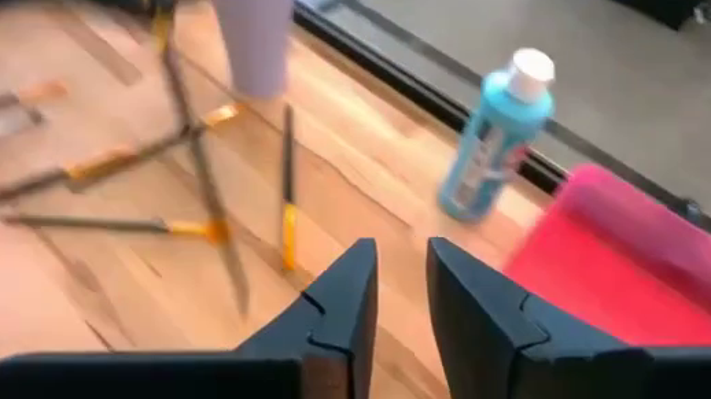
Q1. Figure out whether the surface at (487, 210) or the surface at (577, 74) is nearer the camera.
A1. Pretty sure it's the surface at (487, 210).

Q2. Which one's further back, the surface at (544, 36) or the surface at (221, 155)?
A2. I'd go with the surface at (544, 36).

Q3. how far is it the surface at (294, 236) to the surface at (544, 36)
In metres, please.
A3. Just about 2.083 m.

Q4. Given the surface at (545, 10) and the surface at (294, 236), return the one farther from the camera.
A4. The surface at (545, 10) is deeper.

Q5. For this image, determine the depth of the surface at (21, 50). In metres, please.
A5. About 0.475 m from the camera.

